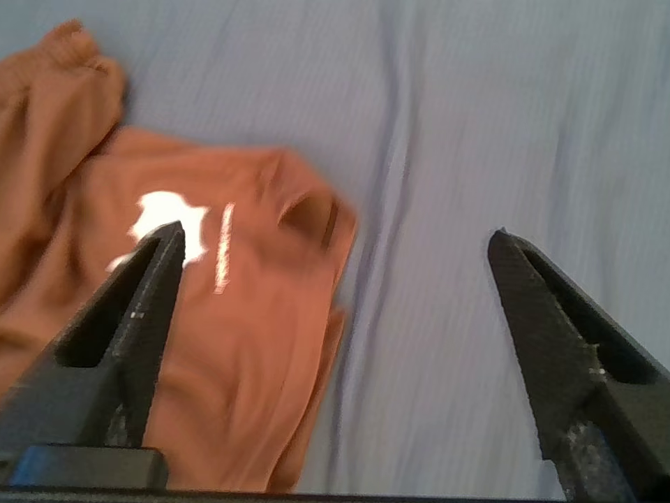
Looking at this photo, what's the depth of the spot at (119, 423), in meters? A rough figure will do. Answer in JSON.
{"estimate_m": 0.07}
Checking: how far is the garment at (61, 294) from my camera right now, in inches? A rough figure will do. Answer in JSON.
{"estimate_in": 13}
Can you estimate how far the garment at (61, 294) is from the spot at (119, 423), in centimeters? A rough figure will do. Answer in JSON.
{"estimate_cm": 30}
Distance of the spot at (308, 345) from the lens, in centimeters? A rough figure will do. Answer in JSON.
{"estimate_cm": 31}
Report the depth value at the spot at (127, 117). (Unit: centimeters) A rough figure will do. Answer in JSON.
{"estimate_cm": 37}
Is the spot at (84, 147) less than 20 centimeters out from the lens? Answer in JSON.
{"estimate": false}
